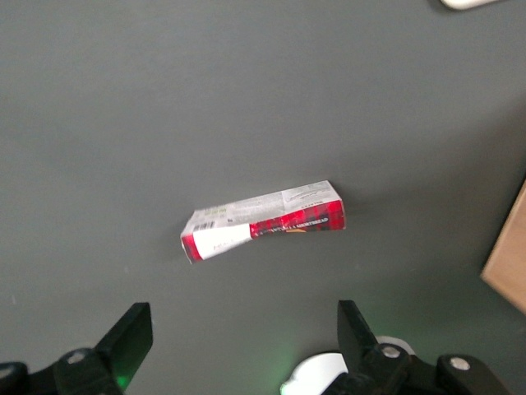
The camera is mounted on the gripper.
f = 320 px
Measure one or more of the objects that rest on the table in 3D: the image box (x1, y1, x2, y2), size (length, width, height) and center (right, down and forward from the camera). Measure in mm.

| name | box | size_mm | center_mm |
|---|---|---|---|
| red and white box | [181, 180, 346, 263] | [205, 42, 112] | [0, 26, 442] |

